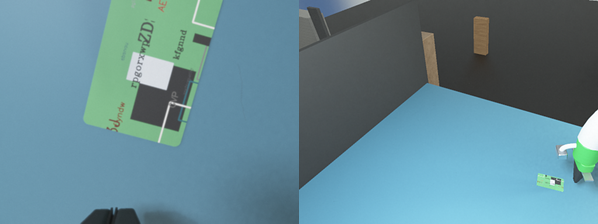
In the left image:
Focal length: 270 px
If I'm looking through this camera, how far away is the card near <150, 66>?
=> Around 141 millimeters.
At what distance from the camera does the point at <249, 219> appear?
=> Around 156 millimeters.
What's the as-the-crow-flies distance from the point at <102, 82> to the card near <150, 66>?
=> Around 26 millimeters.
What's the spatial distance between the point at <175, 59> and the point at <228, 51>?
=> Around 28 millimeters.
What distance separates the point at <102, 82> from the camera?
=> Around 142 millimeters.
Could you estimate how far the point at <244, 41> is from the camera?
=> Around 140 millimeters.
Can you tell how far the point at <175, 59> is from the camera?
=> Around 140 millimeters.
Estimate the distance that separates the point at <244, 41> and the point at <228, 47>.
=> Around 9 millimeters.
